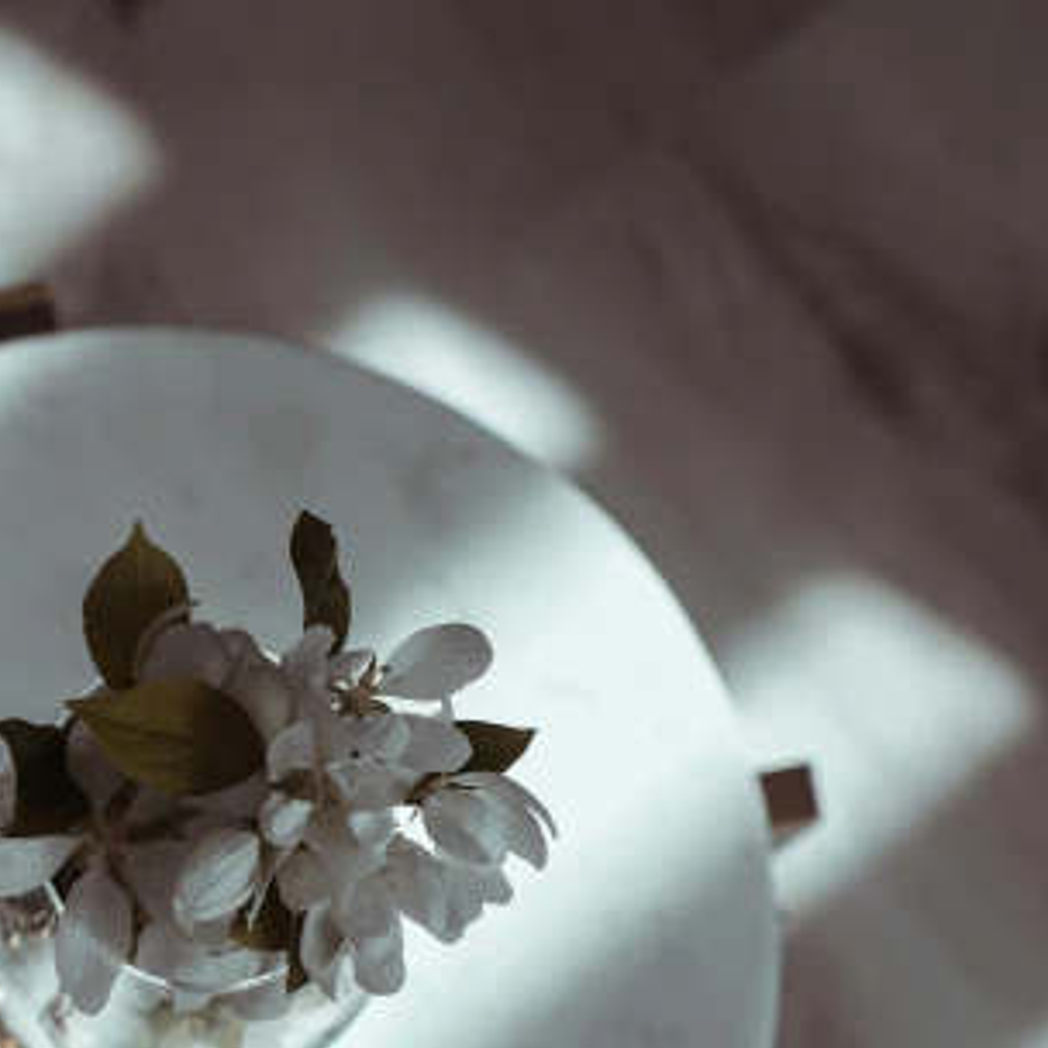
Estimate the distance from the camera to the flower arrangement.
94.9 cm
